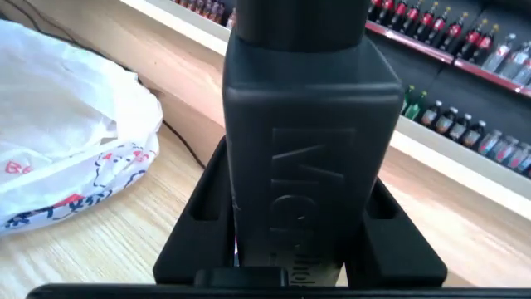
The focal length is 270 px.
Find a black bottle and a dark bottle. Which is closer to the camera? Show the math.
Black bottle: at (304, 99), depth ≈ 5.1 cm
Dark bottle: at (421, 33), depth ≈ 166.9 cm
Compare the depths: 5.1 < 166.9
Closer to the camera: black bottle
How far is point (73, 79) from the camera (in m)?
0.39
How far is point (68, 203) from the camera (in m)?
0.26
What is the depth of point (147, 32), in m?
0.59
